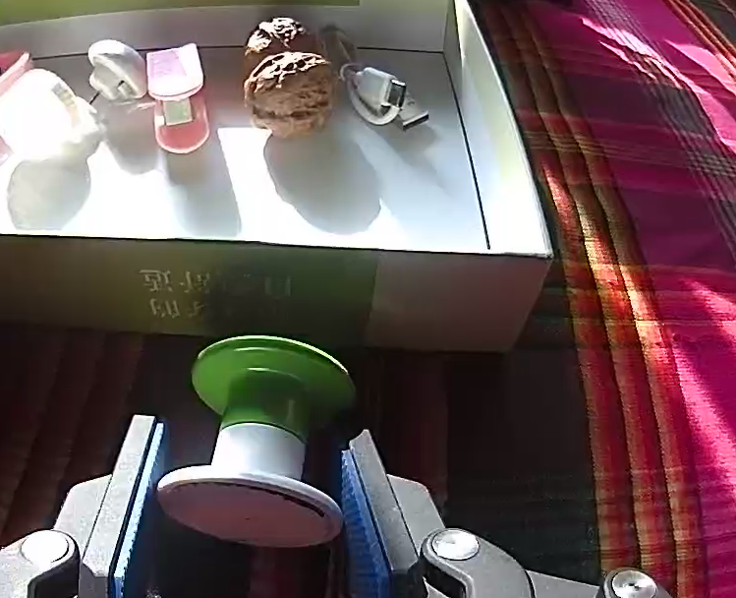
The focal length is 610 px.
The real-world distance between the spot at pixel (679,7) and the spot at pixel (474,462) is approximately 339mm.
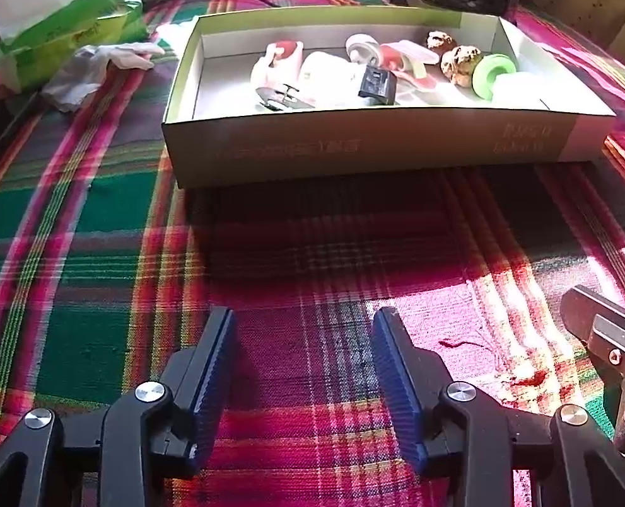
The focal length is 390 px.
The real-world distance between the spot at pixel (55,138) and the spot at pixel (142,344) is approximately 164mm.
